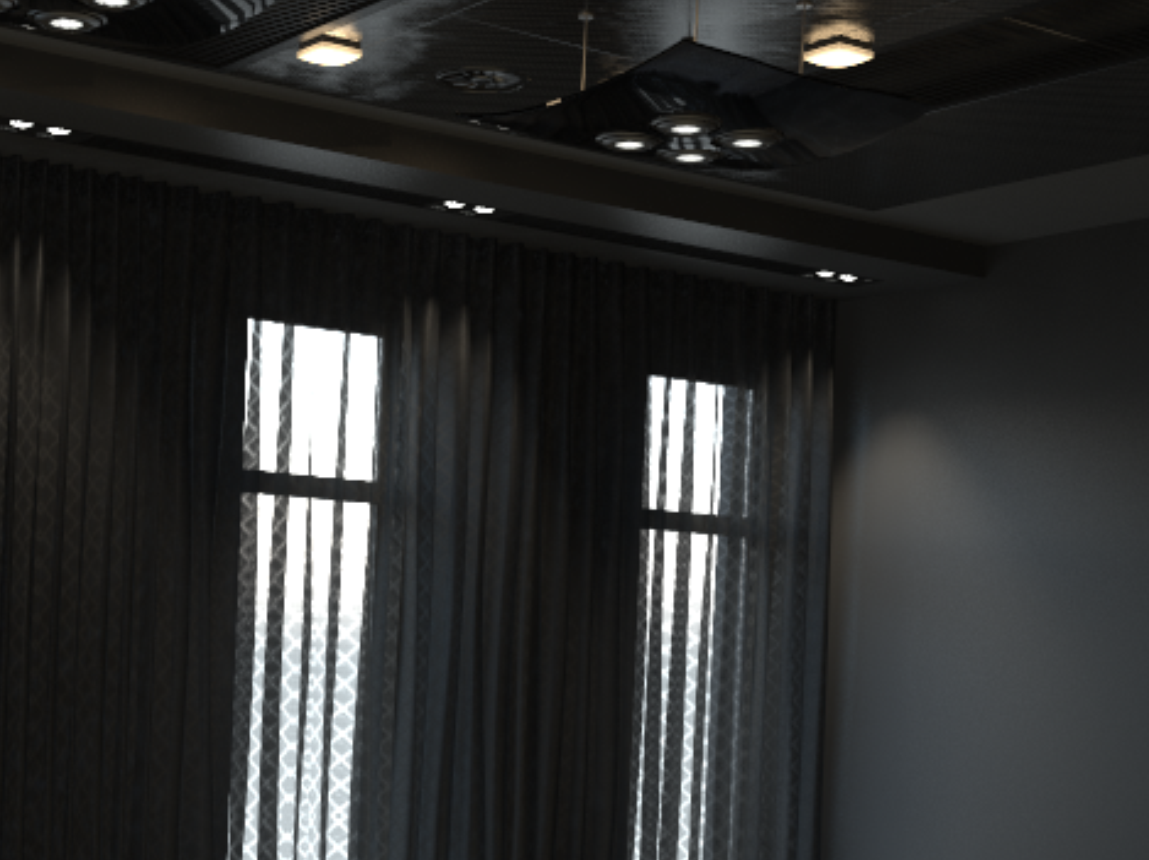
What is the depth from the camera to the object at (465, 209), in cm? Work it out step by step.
Edges: (433, 202), (497, 214)
Actual size across the line of sight ≈ 27.4 cm
Size in pixels = √((497 − 433)² + (214 − 202)²) = 65 px
Focal length ≈ 2170 px
Depth = focal length × actual size ÷ size in pixels = 2170 × 27.4 ÷ 65 = 914.7 cm
